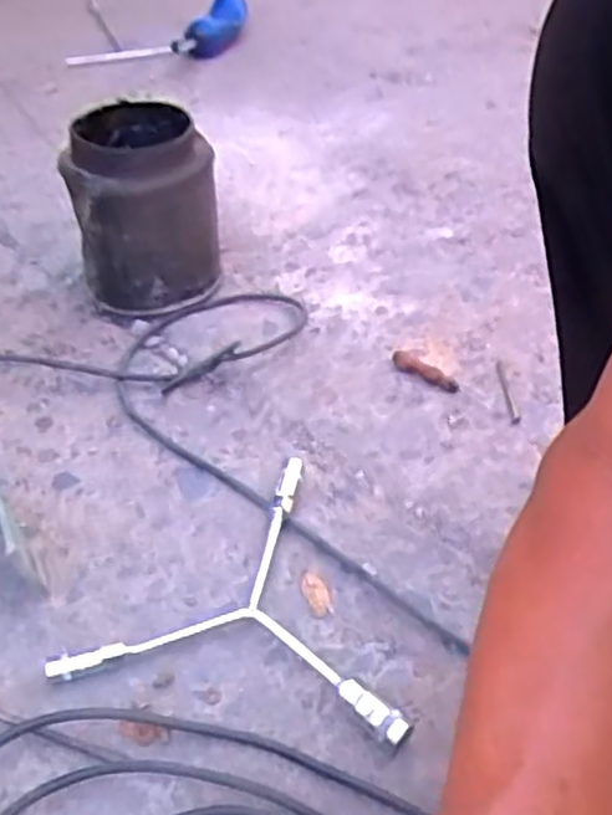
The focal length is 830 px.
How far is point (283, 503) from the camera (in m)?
0.568
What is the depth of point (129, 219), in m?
0.748
